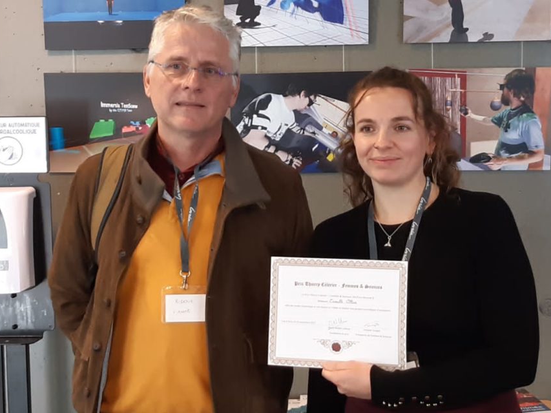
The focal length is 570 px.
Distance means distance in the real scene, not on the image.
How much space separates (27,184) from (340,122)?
1.26m

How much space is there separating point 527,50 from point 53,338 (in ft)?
7.79

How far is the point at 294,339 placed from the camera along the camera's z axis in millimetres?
1332

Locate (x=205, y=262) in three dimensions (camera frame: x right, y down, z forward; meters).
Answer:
(-0.19, 0.15, 1.51)

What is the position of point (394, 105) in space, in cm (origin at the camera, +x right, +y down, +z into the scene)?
(28, -24, 135)

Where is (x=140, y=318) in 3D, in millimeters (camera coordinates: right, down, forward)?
(-359, 297, 1510)

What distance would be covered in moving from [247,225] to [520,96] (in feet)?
4.76

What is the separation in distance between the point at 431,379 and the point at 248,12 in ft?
5.56

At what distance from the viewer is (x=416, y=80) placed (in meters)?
1.41

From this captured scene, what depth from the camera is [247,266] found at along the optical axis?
5.02 feet

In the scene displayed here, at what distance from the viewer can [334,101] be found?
2.38 meters

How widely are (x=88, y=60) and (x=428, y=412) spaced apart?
195 centimetres

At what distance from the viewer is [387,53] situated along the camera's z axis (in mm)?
2389

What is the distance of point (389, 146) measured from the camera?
1.34m

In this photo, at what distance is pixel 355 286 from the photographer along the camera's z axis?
1.29m

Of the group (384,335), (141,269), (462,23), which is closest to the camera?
(384,335)

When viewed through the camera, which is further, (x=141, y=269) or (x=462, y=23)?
(x=462, y=23)

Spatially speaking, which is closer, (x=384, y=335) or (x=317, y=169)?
(x=384, y=335)

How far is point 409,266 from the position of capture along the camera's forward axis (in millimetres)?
1326

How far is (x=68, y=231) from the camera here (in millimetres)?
1646

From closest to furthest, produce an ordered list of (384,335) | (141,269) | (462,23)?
(384,335), (141,269), (462,23)

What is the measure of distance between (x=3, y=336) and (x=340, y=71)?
5.54 ft
